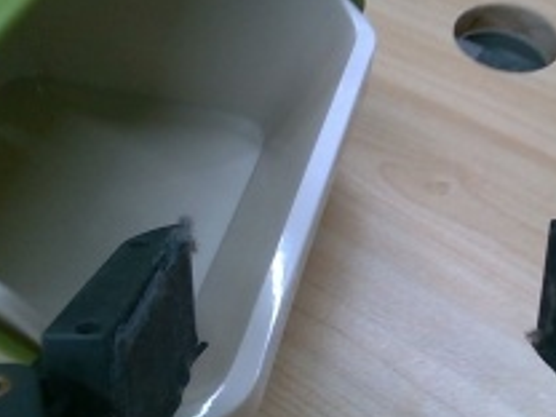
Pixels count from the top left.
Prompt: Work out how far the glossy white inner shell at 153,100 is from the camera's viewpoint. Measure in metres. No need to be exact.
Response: It's roughly 0.25 metres from the lens.

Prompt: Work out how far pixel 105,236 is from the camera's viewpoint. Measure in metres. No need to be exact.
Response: It's roughly 0.21 metres from the lens.

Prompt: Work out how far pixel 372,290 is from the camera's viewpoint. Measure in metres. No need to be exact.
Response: It's roughly 0.20 metres from the lens.

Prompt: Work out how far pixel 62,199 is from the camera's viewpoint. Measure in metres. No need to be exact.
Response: It's roughly 0.22 metres from the lens.

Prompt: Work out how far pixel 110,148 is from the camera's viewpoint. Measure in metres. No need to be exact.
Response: It's roughly 0.24 metres from the lens.

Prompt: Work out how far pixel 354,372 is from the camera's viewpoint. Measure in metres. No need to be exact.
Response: It's roughly 0.18 metres from the lens.

